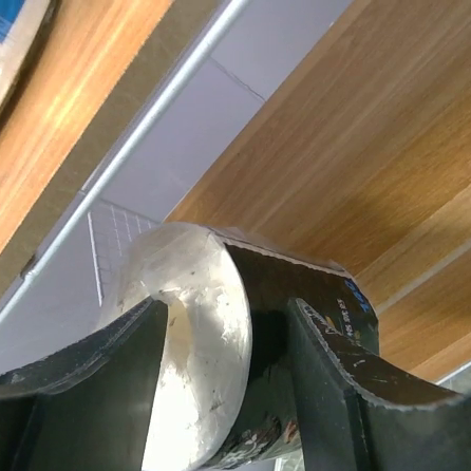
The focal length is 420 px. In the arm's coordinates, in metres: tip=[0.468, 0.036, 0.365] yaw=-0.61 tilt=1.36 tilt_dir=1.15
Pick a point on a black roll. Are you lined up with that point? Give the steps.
Black roll: at (196, 349)
Where the gripper would land if lowered vertically: (226, 305)
Offset right in the picture ≈ -0.002 m
Offset up in the picture ≈ -0.017 m
Picture right, in the arm's axes = (cos(yaw), sin(yaw)) = (cos(-0.61), sin(-0.61)) = (0.820, -0.573)
Picture up, in the arm's axes = (-sin(yaw), cos(yaw)) = (0.573, 0.820)
Move = offset right × picture right + offset up × picture up = -0.002 × (0.820, -0.573) + (-0.017) × (0.573, 0.820) = (-0.011, -0.013) m
Target = tip + move = (0.468, 0.036) + (-0.011, -0.013) = (0.457, 0.023) m
Distance to move = √((-0.011)² + (-0.013)²) = 0.017 m
Lined up (within 0.02 m)? 0.017 < 0.02, so yes
